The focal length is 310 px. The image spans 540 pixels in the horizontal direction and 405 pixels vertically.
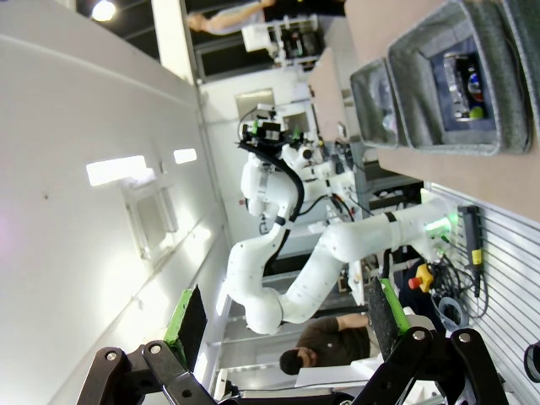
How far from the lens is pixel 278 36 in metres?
3.804

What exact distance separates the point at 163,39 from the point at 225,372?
5446 millimetres

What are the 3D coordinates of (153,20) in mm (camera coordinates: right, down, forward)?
(-2116, -3446, 4686)

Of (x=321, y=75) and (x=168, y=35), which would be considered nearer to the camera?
(x=321, y=75)

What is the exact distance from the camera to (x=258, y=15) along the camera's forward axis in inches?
98.13

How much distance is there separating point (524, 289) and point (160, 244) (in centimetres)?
309.5

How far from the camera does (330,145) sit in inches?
91.94

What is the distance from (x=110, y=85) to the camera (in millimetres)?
2520

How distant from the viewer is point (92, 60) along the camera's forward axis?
2.229m

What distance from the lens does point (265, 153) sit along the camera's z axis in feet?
2.561

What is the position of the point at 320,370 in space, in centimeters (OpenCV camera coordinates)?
(22.9, 72.9, 124.6)

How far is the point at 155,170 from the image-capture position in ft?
10.800

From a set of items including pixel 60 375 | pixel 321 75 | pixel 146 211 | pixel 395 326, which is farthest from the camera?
pixel 146 211

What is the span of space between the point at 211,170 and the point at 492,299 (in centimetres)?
524.5

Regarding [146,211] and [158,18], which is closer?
[146,211]

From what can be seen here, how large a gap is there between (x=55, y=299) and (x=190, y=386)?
195.1cm

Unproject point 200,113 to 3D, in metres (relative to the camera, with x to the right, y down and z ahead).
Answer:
(-1.258, -1.733, 5.411)

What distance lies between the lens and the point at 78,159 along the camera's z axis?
77.82 inches

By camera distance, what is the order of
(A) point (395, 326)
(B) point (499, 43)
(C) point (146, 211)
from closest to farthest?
(A) point (395, 326), (B) point (499, 43), (C) point (146, 211)

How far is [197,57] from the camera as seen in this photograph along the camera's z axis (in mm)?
5193

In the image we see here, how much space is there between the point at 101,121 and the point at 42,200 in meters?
1.062

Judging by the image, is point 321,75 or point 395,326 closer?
point 395,326

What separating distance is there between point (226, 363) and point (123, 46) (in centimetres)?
382.3
